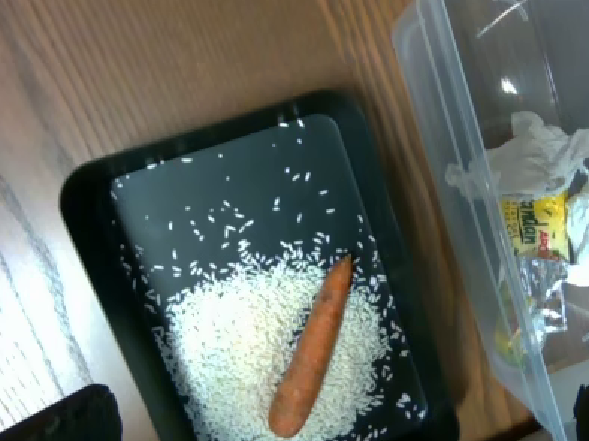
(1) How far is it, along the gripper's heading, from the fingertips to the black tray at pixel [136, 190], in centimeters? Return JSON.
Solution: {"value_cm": 22.7}
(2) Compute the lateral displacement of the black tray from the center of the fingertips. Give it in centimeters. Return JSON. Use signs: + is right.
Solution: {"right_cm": -13.6}
